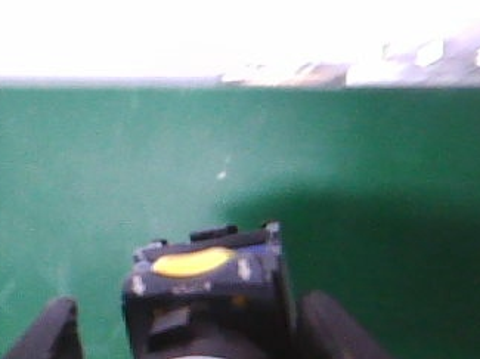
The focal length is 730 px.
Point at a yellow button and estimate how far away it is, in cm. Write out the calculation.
Pixel: (195, 263)
Endpoints: (152, 270), (234, 256)
Apparent span = sqrt((234 - 152)^2 + (270 - 256)^2) = 83 px
Physical span: about 1.3 cm
Depth = focal length * physical span / apparent span = 730 * 1.3 / 83 = 11.4 cm
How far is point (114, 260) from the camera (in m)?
0.202
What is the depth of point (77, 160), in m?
0.200
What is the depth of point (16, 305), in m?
0.210
